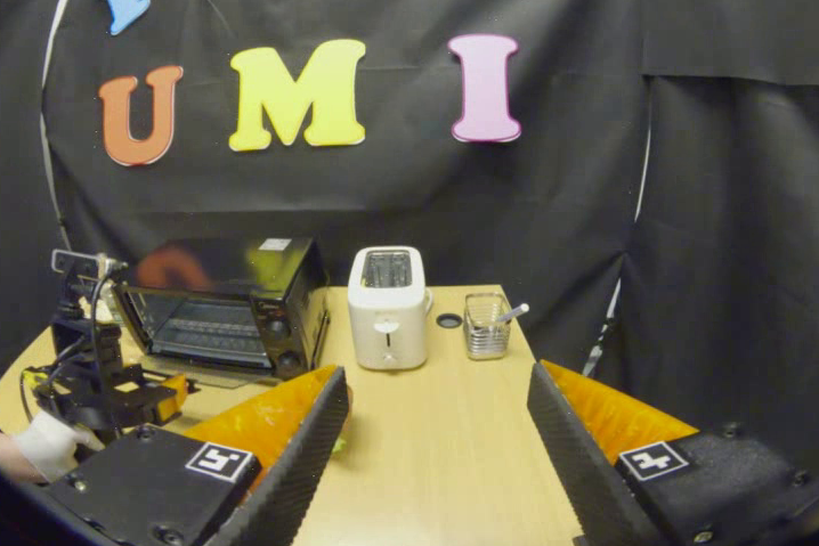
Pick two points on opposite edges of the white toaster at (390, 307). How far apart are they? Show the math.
Physical span ≈ 12.4 cm
Edges: (349, 307), (429, 307)
Apparent span = 429 - 349 = 80 px
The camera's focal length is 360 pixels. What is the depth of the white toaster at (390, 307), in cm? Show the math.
Distance = focal length · physical span / apparent span = 360 · 12.4 / 80 = 55.8 cm
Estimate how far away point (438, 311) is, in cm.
77.1
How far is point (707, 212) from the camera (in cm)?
64.3
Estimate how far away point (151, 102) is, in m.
0.746
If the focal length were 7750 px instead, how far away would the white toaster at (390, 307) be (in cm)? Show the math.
Distance = focal length · physical span / apparent span = 7750 · 12.4 / 80 = 1201.2 cm
